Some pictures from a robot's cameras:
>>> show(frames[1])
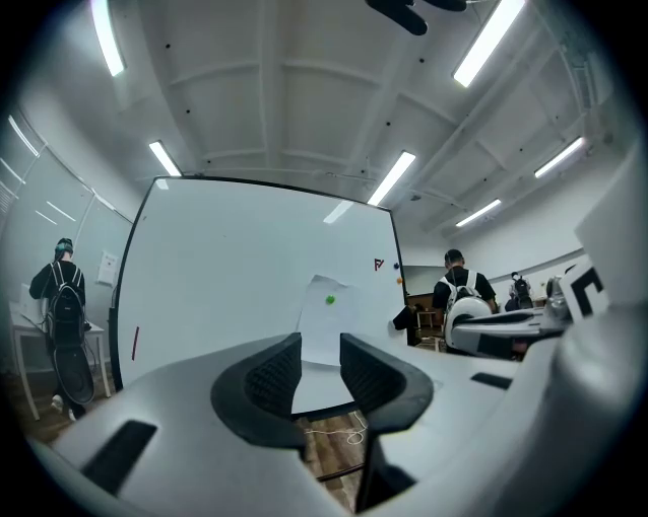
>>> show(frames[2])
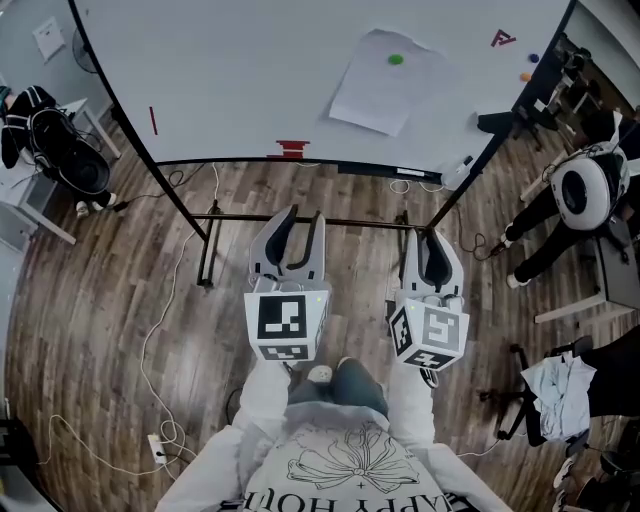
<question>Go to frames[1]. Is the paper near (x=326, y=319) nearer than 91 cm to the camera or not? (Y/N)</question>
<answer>Y</answer>
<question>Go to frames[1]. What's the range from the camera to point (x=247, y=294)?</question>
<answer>Around 47 cm</answer>
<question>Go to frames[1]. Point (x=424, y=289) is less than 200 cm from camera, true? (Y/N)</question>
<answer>N</answer>
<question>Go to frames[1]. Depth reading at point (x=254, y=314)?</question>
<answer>Around 46 cm</answer>
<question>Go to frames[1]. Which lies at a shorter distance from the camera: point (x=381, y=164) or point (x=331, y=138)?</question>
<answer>Point (x=331, y=138)</answer>
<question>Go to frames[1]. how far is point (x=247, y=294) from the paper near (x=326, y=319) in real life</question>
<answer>Around 29 cm</answer>
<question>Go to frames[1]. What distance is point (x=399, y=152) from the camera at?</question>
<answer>Around 243 cm</answer>
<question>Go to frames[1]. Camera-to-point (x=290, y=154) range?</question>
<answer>Around 264 cm</answer>
